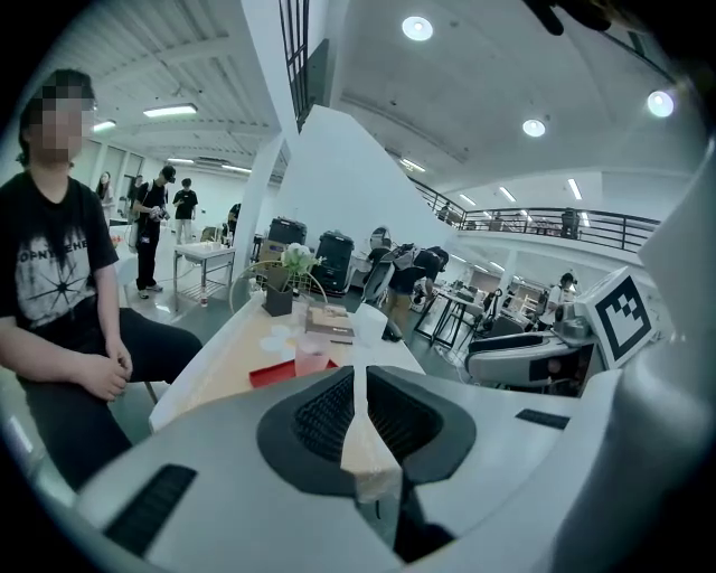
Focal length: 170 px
Question: How far back from the lens is point column 364, row 130?
A) 9 feet B) 17 feet C) 5 feet
Answer: A)

Question: How much distance lies between point column 468, row 259 and point column 270, row 256, point to point?
A) 19 feet B) 6 feet C) 3 feet D) 10 feet
Answer: A)

Question: Compute the depth of point column 357, row 191 in camera coordinates.
A) 5 feet B) 10 feet
Answer: B)

Question: Point column 357, row 191 is how far from point column 392, row 218?
A) 10 feet B) 17 feet C) 6 feet D) 3 feet
Answer: D)

Question: Which is nearer to us in this shot, point column 468, row 259 or point column 270, row 256?
A) point column 270, row 256 B) point column 468, row 259
Answer: A)

Question: Find the distance between point column 346, row 180 and point column 245, row 216.
A) 14 feet B) 10 feet C) 7 feet
Answer: C)

Question: How much distance separates the camera from point column 392, row 218?
A) 12 feet B) 6 feet
Answer: A)

